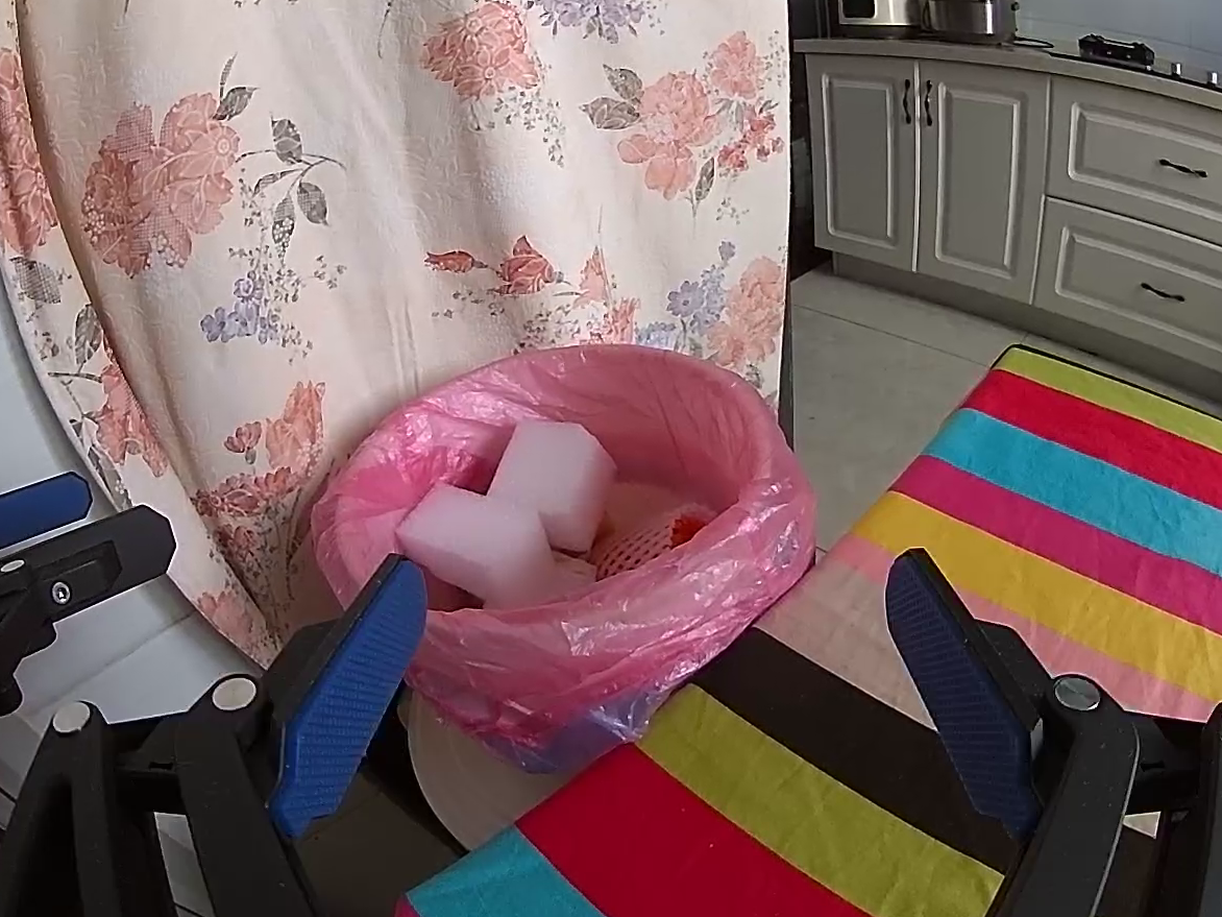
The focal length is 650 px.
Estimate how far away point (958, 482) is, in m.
0.374
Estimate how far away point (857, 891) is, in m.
0.188
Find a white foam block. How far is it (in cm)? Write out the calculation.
Location: (557, 468)
Endpoints: (501, 459), (605, 502)
Apparent span = √((605 - 501)² + (502 - 459)²) = 113 px
Physical span ≈ 7.3 cm
Distance = focal length · physical span / apparent span = 650 · 7.3 / 113 = 42.0 cm
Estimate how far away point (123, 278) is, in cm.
26.4
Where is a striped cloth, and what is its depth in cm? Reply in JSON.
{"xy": [777, 873], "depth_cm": 20.2}
